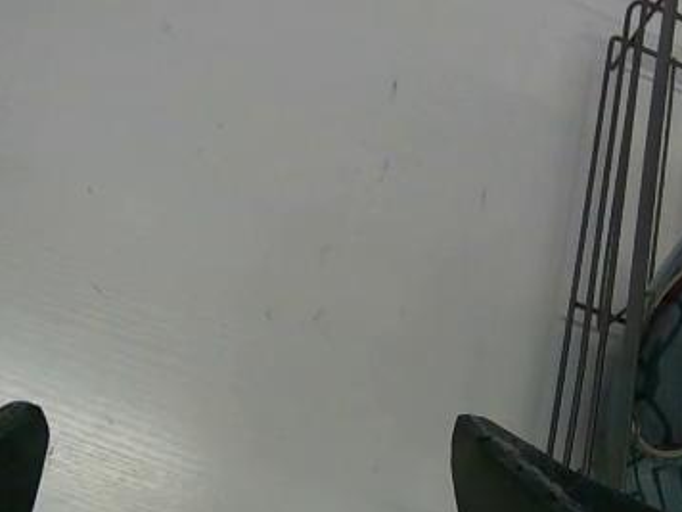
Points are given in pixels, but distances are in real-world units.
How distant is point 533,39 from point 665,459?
0.301 meters

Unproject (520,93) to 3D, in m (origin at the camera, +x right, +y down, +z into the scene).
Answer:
(0.112, -0.101, 0.499)

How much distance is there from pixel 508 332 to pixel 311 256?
0.122m

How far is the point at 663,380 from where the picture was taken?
331mm

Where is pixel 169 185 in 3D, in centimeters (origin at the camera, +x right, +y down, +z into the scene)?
(-9.4, -3.8, 41.2)

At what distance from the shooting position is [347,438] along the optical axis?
1.284 feet

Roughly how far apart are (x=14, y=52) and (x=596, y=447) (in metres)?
0.389

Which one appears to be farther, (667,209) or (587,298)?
(667,209)

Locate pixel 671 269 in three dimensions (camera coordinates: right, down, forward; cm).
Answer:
(14.9, 0.7, 35.6)

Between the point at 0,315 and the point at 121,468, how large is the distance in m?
0.098

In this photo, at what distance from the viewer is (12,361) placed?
0.357 m

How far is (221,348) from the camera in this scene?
38.9 centimetres

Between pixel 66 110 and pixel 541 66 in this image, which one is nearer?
pixel 66 110

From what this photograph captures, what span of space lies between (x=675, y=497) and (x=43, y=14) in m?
0.400

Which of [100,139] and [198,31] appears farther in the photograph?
[198,31]

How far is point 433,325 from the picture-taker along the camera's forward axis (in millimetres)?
428

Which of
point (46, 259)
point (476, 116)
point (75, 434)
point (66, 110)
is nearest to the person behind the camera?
point (75, 434)

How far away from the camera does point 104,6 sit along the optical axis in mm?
438

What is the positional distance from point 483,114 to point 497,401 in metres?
0.179

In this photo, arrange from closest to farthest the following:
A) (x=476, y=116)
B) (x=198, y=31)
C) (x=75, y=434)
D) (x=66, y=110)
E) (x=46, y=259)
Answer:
(x=75, y=434) → (x=46, y=259) → (x=66, y=110) → (x=198, y=31) → (x=476, y=116)

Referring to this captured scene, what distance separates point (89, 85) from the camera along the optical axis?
1.375 feet

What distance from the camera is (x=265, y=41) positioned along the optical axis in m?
0.461

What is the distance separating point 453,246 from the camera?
44.8 centimetres
